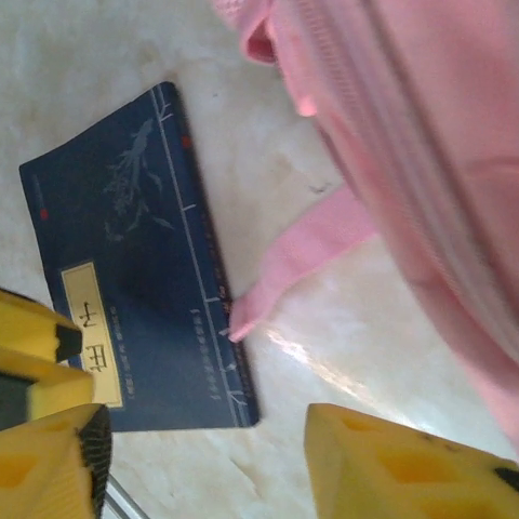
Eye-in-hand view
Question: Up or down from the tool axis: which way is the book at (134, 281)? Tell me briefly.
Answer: It's down in the gripper's frame.

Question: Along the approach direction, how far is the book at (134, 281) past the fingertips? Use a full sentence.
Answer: The approach-axis offset between the TCP and the book at (134, 281) is 15.1 centimetres.

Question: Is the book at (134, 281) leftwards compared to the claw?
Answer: Yes

